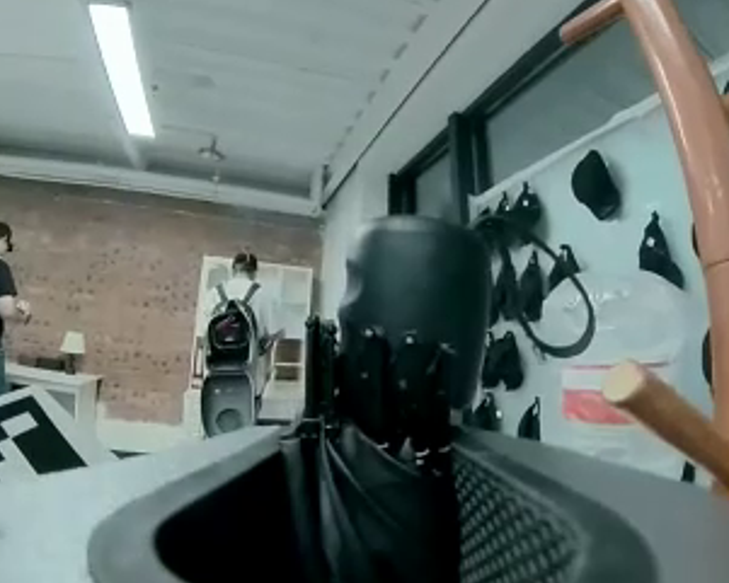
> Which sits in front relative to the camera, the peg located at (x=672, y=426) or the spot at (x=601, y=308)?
The peg located at (x=672, y=426)
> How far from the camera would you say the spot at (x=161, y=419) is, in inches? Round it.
118 in
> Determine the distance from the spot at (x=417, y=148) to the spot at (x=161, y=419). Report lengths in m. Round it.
3.15 m
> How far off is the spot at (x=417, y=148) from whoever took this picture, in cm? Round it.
247 cm
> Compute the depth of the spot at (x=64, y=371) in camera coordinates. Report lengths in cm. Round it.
273 cm
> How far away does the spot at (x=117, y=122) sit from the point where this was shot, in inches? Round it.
92 in
